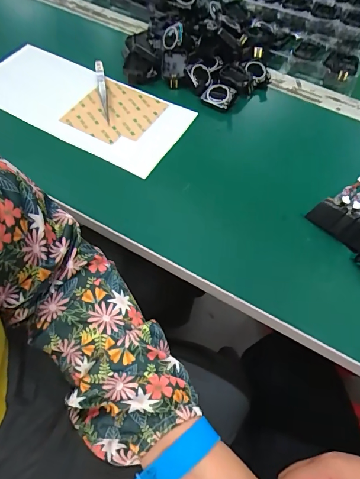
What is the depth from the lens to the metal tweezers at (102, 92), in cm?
46.5
